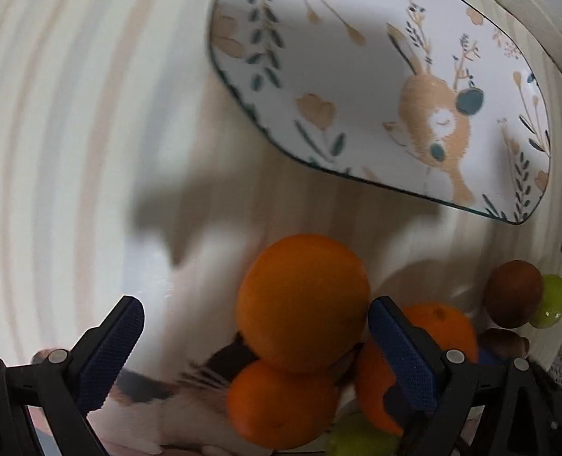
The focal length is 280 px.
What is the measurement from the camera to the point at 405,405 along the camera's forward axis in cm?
8.3

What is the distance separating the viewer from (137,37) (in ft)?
0.380

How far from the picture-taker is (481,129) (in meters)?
0.150

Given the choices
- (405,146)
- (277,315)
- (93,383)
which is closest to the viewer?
(93,383)

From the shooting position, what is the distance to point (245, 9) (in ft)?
0.350

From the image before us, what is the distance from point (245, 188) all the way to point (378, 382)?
12.6cm

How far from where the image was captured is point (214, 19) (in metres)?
0.097

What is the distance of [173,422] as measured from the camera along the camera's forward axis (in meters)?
0.159

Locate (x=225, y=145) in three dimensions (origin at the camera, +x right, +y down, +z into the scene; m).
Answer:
(-0.028, -0.042, 0.135)

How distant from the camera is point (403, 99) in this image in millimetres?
138

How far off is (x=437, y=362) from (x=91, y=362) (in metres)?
0.108

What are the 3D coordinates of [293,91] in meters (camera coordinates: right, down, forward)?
(0.008, -0.069, 0.127)

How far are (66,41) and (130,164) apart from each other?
107mm

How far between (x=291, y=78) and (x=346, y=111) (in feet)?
0.110

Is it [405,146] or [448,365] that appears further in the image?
[405,146]

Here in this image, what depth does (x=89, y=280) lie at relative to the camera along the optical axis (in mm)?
135

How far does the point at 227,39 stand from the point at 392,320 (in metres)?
0.141

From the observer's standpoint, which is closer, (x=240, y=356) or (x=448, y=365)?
(x=448, y=365)

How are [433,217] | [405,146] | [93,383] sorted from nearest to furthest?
[93,383]
[405,146]
[433,217]

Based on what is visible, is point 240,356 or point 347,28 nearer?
point 347,28

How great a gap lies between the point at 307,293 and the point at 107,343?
0.081 meters

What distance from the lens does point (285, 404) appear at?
0.119 m

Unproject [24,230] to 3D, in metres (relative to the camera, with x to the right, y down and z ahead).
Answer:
(-0.167, 0.004, 0.122)
